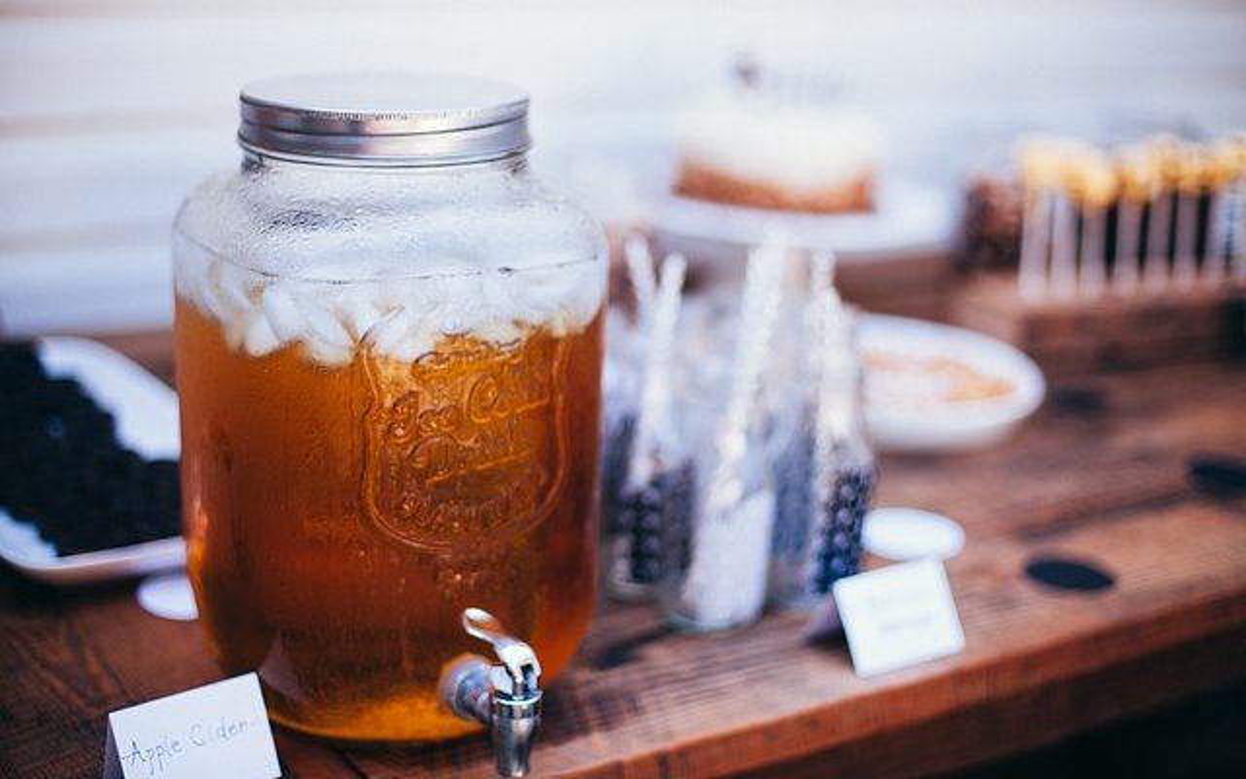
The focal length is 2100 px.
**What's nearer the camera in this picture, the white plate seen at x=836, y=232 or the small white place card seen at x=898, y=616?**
the small white place card

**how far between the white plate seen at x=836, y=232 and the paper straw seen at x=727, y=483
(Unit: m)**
0.52 m

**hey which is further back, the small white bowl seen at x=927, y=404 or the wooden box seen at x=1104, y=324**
the wooden box

